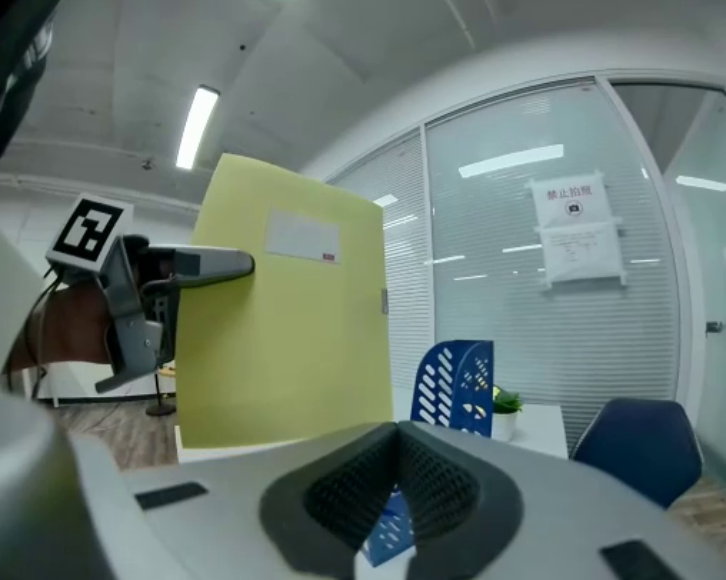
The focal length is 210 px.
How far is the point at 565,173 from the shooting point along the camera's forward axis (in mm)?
649

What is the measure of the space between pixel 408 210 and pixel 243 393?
4.077ft

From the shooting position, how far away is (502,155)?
86.4 centimetres

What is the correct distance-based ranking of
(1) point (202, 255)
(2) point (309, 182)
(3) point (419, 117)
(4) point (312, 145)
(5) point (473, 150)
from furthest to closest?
(4) point (312, 145), (3) point (419, 117), (5) point (473, 150), (2) point (309, 182), (1) point (202, 255)

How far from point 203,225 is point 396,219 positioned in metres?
1.186

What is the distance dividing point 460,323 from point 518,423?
19.86 inches

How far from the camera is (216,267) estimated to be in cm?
19.1

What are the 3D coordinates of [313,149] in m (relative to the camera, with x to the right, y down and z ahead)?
(-0.598, -1.616, 2.303)

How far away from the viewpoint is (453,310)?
37.62 inches

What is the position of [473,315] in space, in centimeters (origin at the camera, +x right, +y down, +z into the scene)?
(49.8, 10.7, 88.6)

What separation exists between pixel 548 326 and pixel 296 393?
0.913 m

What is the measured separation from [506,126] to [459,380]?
132.1cm

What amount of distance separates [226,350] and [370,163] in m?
1.706

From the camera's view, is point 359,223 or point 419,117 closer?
point 359,223

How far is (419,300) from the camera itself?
1089 millimetres

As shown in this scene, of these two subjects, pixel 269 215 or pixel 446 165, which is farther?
pixel 446 165

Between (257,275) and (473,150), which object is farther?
(473,150)

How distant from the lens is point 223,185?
0.758 feet

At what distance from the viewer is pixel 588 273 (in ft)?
1.847

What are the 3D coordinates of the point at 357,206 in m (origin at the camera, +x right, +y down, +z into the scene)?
(-0.010, -0.130, 0.330)

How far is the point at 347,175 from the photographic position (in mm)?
1732

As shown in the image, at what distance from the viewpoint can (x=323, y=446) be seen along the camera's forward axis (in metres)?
0.073

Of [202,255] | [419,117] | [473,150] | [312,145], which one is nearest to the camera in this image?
[202,255]
